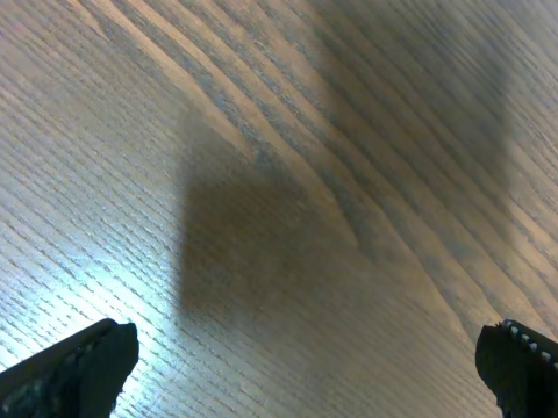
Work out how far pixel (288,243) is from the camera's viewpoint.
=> 16.7 centimetres.
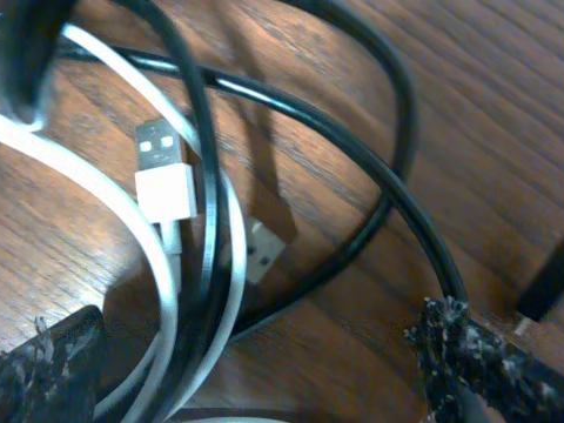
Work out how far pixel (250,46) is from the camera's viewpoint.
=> 9.9 centimetres.
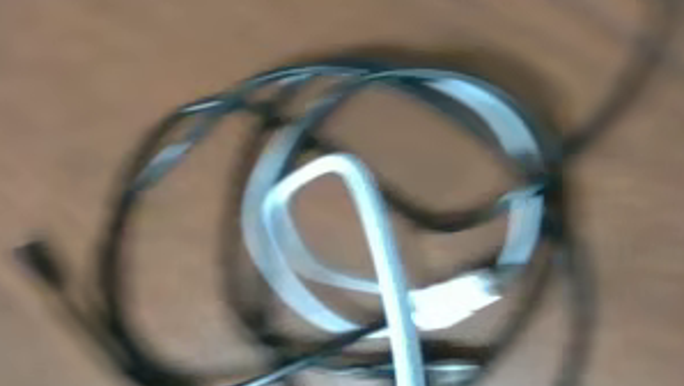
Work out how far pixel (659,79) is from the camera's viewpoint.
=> 26.0 centimetres.
